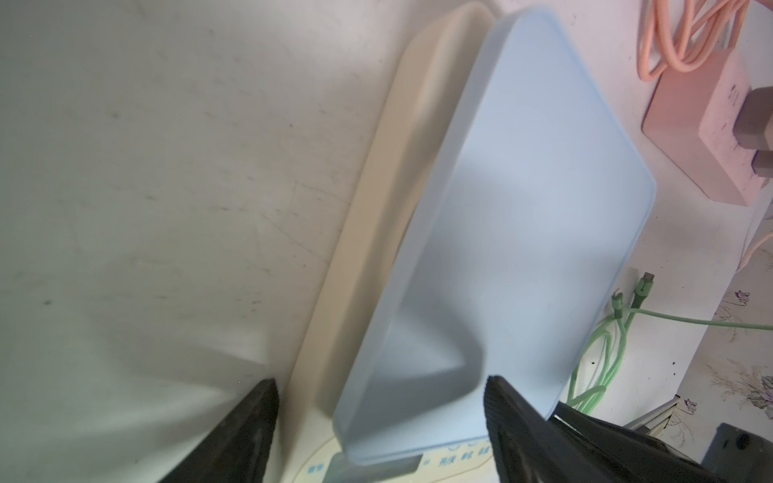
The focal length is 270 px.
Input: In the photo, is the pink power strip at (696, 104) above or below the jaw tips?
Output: The pink power strip at (696, 104) appears above the jaw tips in the photo.
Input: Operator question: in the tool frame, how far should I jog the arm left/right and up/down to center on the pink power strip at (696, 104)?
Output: Shift 7.0in to the right and 3.2in up.
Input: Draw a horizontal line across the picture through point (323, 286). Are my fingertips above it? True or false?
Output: False.
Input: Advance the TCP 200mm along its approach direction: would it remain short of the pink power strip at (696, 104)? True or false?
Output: false
